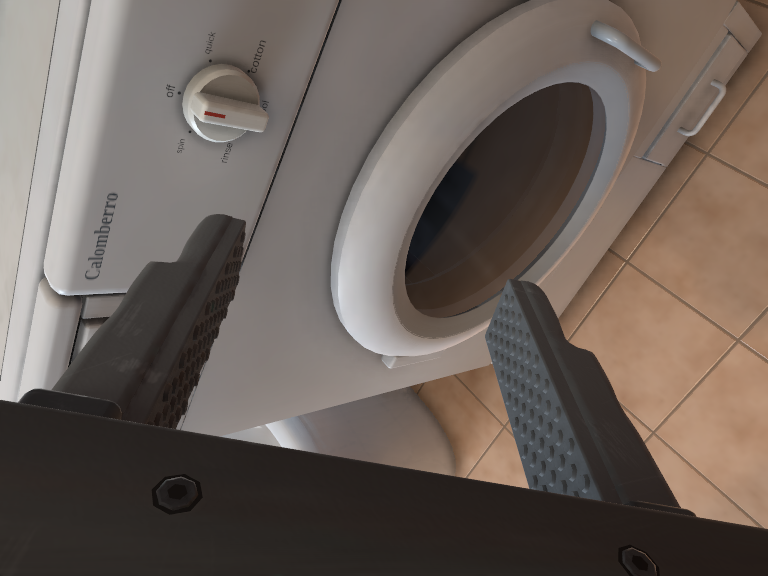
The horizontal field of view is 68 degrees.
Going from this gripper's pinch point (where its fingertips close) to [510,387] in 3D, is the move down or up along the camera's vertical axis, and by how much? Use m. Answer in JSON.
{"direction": "down", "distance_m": 0.025}

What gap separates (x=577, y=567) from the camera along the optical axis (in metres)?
0.061

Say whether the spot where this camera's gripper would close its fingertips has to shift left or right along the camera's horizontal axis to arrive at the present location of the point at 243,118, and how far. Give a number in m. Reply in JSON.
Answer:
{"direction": "left", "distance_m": 0.079}

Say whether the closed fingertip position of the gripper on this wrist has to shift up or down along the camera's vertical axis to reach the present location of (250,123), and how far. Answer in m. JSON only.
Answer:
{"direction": "up", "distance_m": 0.096}

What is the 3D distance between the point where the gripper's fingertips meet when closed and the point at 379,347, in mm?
456

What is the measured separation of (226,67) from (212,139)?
43 mm

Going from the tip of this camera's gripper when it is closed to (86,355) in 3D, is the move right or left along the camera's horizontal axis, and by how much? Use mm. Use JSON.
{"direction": "left", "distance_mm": 43}

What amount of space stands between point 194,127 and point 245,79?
4.1 centimetres

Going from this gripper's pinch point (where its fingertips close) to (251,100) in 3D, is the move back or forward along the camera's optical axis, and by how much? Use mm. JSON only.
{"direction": "forward", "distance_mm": 190}

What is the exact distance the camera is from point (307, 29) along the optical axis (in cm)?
34.8

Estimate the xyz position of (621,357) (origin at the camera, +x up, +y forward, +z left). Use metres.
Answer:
(-0.117, 0.955, -0.401)

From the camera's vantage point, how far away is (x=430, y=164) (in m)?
0.455

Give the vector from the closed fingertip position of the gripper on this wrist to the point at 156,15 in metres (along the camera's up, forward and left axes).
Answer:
(0.138, 0.138, 0.114)

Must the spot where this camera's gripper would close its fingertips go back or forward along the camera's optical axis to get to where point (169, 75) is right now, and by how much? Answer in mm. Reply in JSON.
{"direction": "forward", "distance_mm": 162}

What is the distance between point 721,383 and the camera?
854mm

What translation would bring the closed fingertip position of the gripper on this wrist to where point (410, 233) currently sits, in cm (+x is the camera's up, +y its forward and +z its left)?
(4.6, 34.5, -2.6)

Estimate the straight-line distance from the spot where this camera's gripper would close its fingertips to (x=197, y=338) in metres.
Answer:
0.059

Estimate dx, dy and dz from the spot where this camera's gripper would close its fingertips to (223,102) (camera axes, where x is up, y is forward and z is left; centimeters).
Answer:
(10.4, 17.0, 8.8)

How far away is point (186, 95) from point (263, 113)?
0.144ft

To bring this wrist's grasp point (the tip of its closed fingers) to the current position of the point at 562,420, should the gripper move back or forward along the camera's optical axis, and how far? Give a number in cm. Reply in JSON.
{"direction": "back", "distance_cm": 4.6}
